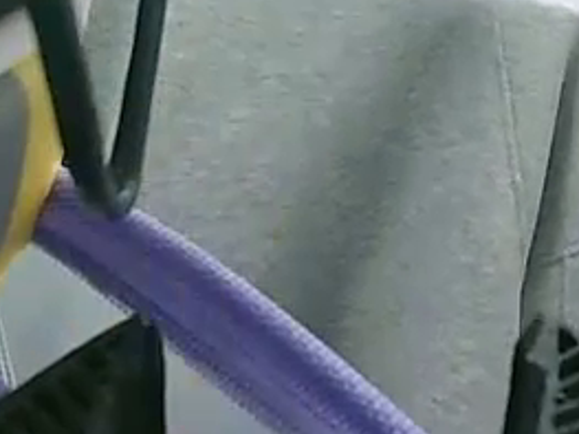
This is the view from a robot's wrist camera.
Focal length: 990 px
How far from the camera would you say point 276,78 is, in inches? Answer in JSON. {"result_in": 23.9}
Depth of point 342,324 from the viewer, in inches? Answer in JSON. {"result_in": 24.7}
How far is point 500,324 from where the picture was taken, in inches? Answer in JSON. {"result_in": 23.8}
